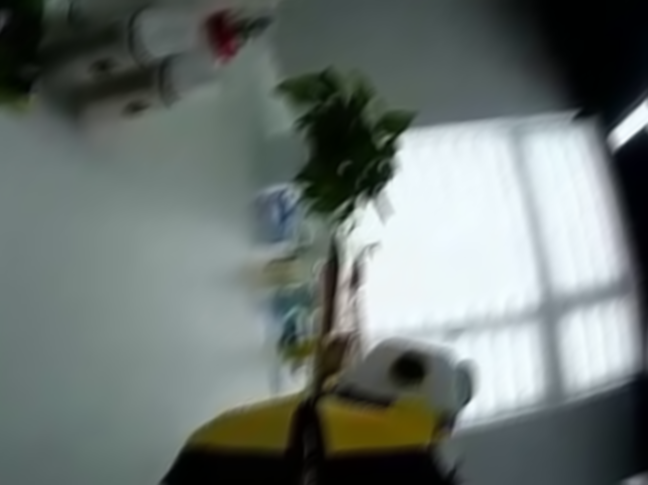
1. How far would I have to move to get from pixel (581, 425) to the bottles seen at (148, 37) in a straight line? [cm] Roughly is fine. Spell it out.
two hundred eighty-six centimetres
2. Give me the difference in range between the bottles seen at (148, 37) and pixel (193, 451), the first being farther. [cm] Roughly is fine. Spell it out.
sixteen centimetres
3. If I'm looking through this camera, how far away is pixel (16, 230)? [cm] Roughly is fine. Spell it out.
twenty-three centimetres
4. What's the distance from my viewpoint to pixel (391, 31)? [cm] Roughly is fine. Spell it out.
two hundred sixty-three centimetres
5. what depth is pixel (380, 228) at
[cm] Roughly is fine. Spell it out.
two hundred fifty-one centimetres
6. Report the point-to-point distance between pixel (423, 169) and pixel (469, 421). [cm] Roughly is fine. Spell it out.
one hundred forty-four centimetres
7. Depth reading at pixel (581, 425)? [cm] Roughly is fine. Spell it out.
two hundred twenty-five centimetres
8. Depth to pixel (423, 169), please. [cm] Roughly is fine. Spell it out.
two hundred fifty-five centimetres
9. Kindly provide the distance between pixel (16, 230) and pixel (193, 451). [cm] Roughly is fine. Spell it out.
twenty-two centimetres
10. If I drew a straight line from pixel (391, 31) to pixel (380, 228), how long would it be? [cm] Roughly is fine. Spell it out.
one hundred twenty-five centimetres
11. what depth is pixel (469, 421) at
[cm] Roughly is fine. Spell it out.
two hundred thirty-one centimetres
